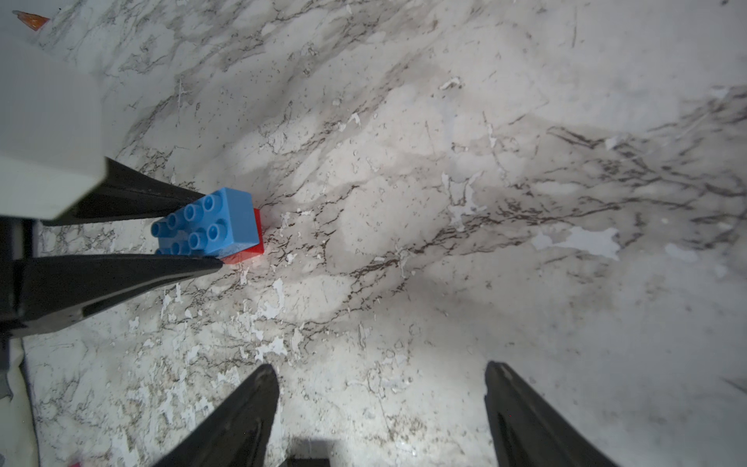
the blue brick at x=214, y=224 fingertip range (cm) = 11.7
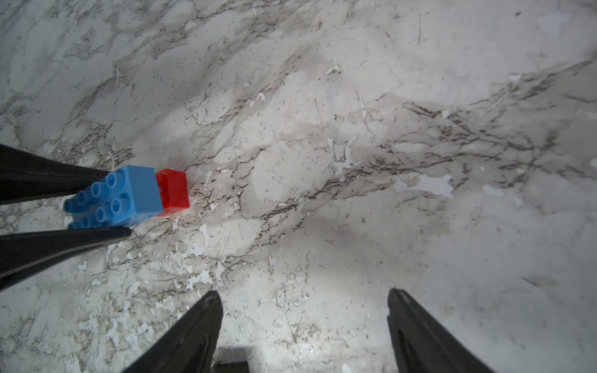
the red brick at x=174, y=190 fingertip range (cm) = 13.9
